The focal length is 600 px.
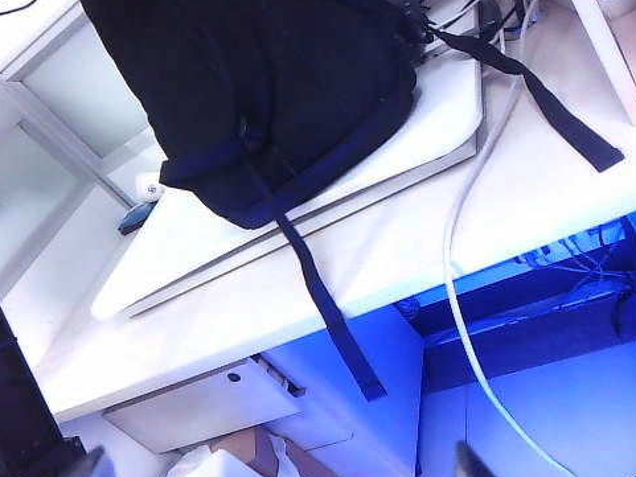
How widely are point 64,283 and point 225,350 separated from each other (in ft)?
2.089

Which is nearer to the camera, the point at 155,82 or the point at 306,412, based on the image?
the point at 155,82

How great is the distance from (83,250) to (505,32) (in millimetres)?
981

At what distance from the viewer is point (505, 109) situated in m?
0.738

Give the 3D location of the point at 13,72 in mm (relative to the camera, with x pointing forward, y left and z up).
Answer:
(1315, 652, 359)

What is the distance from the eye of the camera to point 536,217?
587mm

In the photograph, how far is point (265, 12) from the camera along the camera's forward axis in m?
0.738

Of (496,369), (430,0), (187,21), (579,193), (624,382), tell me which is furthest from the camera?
(496,369)

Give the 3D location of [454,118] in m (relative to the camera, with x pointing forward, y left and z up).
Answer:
(0.713, -0.164, 0.145)

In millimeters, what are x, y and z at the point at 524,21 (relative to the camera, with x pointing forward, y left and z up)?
(841, -295, 310)

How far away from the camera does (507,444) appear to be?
127.2 cm

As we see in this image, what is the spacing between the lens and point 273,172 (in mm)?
810

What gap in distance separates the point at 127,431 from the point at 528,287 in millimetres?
986

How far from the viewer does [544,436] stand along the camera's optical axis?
1254 mm

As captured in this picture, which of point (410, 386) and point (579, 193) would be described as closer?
point (579, 193)

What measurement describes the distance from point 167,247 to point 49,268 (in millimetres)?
373

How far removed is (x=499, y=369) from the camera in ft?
4.758

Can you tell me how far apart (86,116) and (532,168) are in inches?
42.17

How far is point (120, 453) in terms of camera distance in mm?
1203

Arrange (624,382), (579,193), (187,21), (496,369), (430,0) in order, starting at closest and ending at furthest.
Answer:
(579,193), (187,21), (430,0), (624,382), (496,369)

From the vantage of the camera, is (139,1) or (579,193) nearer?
(579,193)

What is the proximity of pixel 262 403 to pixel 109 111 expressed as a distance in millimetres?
733

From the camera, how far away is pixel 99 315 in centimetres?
101.9
